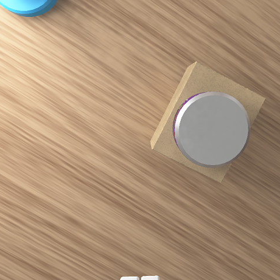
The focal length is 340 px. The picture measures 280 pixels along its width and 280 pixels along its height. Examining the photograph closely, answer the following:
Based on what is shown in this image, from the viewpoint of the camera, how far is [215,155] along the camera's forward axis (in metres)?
0.37

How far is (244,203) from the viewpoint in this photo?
49.6 cm

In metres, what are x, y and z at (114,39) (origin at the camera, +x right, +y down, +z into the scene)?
(-0.034, -0.137, 0.468)

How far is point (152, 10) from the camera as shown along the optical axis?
463 mm

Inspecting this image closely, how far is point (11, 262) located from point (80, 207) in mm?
128

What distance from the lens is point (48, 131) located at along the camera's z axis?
48.4 cm

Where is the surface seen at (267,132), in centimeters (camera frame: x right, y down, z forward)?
(18.5, -1.1, 48.3)

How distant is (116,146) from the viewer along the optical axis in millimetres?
486

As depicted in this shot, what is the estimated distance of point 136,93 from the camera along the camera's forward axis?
18.78 inches

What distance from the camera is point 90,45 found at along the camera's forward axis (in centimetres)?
46.9

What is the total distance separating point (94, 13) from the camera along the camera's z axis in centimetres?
46.4

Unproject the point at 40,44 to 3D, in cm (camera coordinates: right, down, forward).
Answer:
(-13.3, -12.8, 47.0)

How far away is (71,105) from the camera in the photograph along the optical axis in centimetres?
48.0
